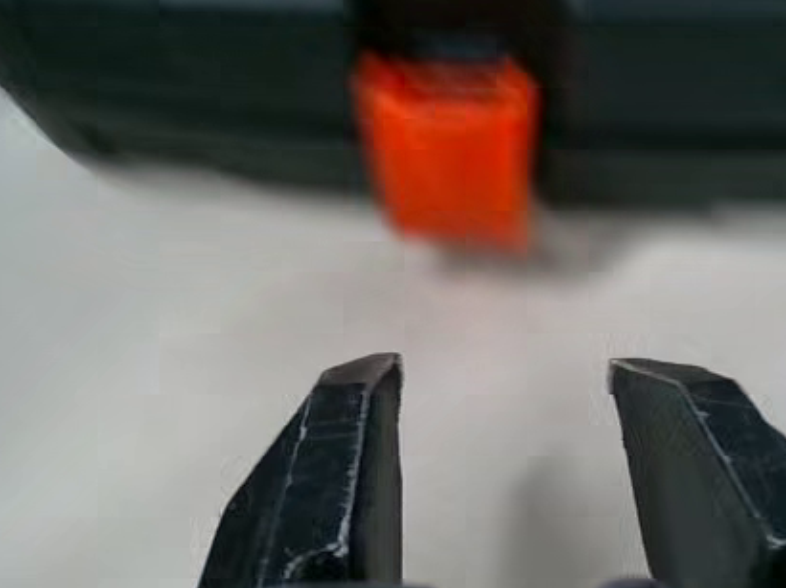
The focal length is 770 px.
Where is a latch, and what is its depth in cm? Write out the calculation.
Position in the image: (445, 142)
Edges: (440, 243), (447, 59)
Span in pixels = √((447 − 440)² + (243 − 59)²) = 184 px
Real span ≈ 3.5 cm
Depth = focal length × real span / span in pixels = 770 × 3.5 / 184 = 14.6 cm
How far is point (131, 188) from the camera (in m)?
0.18
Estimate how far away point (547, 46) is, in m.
0.14
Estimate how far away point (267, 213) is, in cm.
17.1
